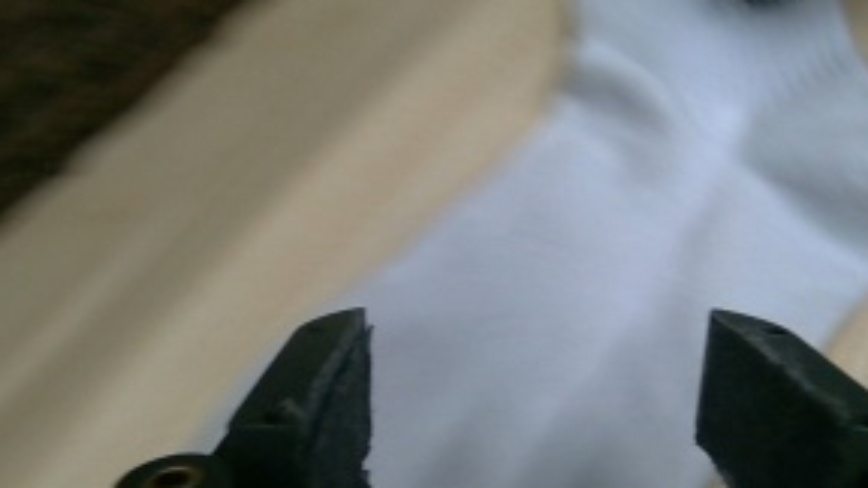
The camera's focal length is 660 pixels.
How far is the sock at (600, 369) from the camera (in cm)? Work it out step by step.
Actual size ≈ 8.0 cm
Endpoints: (434, 226), (710, 464)
Size in pixels = √((710 − 434)² + (464 − 226)²) = 364 px
Distance from the camera = focal length × actual size ÷ size in pixels = 660 × 8.0 ÷ 364 = 14.5 cm
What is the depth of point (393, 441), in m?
0.14
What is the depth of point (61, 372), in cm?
14.4
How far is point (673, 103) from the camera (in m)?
0.16
